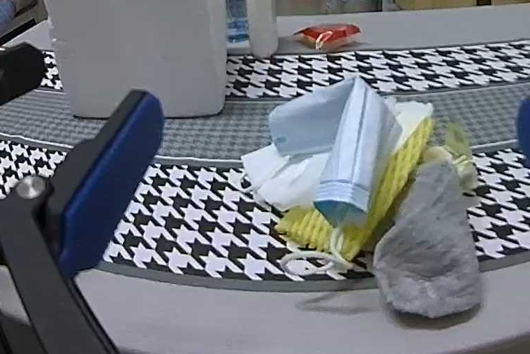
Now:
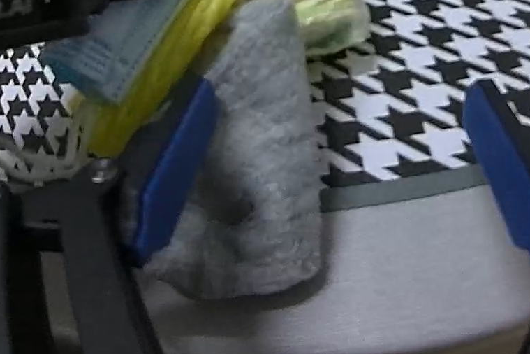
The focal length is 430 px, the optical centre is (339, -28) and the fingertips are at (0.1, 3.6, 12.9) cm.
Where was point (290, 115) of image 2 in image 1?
[463, 221]
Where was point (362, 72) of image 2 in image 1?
[471, 205]
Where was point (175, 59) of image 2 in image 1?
[390, 196]
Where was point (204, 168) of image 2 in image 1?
[428, 250]
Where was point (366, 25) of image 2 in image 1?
[476, 179]
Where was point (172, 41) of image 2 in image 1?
[386, 186]
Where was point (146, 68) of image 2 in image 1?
[375, 201]
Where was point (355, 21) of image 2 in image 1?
[471, 177]
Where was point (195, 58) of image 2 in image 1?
[398, 195]
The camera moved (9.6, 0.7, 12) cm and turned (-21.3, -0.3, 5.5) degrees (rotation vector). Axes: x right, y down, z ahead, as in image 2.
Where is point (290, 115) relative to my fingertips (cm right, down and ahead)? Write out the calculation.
Same point in image 1: (463, 221)
Lens distortion: too large to triangulate
Depth ~ 12.3 cm
Right of the camera = (x - centre x) * depth / focal length = (290 - 339) * 12.3 / 430 = -1.4 cm
Down from the camera = (y - centre y) * depth / focal length = (115 - (-28)) * 12.3 / 430 = 4.1 cm
Offset = (right, down, depth) - fingertips = (-1.4, 4.1, 12.3) - (0.1, 3.6, 12.9) = (-1.5, 0.5, -0.6) cm
Would closing now pinch that exact spot? yes
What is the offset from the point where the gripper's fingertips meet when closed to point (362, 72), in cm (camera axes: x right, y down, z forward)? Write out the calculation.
Same point in image 1: (471, 205)
Lens distortion: too large to triangulate
Depth ~ 18.0 cm
Right of the camera = (x - centre x) * depth / focal length = (362 - 339) * 18.0 / 430 = 1.0 cm
Down from the camera = (y - centre y) * depth / focal length = (72 - (-28)) * 18.0 / 430 = 4.2 cm
Offset = (right, down, depth) - fingertips = (1.0, 4.2, 18.0) - (0.1, 3.6, 12.9) = (0.9, 0.6, 5.1) cm
Would closing now pinch that exact spot? no
